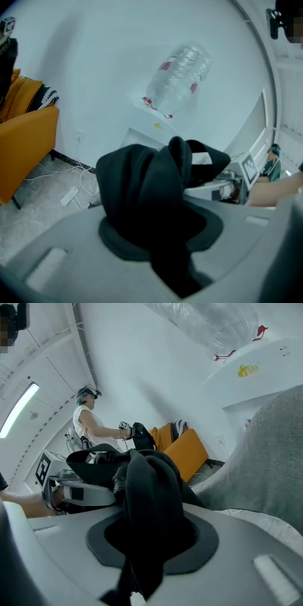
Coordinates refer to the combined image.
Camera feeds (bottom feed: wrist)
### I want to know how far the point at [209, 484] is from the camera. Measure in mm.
Its depth is about 208 millimeters.

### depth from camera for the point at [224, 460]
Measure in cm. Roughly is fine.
79 centimeters or so.

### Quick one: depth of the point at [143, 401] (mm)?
It's 1181 millimeters away.

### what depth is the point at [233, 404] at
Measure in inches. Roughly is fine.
8 inches.

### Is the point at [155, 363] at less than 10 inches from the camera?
No

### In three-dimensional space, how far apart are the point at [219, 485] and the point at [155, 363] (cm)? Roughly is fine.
It comes to 89 centimeters.

